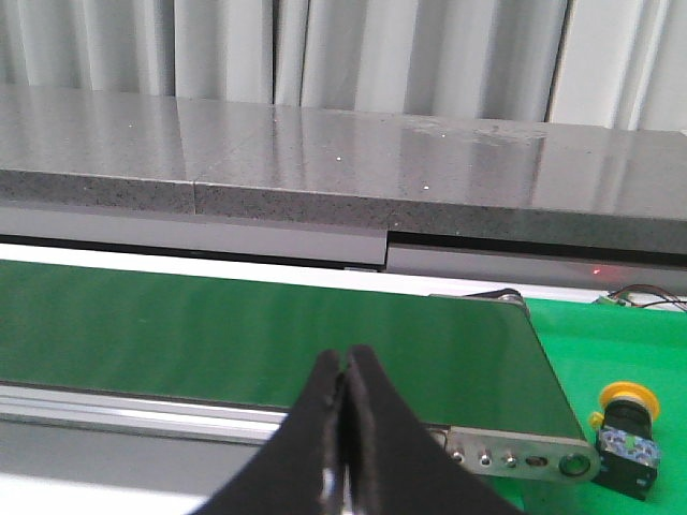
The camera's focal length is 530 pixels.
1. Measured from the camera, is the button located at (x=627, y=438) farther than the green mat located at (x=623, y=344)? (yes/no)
no
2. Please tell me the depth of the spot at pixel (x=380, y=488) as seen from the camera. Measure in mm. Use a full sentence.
The distance from the camera to the spot at pixel (x=380, y=488) is 65 mm.
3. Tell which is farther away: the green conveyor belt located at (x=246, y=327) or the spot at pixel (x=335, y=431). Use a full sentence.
Of the green conveyor belt located at (x=246, y=327) and the spot at pixel (x=335, y=431), the more distant from the viewpoint is the green conveyor belt located at (x=246, y=327).
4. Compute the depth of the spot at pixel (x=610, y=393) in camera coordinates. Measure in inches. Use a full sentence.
The depth of the spot at pixel (x=610, y=393) is 15.5 in.
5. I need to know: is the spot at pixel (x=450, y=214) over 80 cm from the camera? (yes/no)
no
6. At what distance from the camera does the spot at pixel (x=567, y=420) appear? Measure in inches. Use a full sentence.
The estimated depth of the spot at pixel (x=567, y=420) from the camera is 11.8 in.
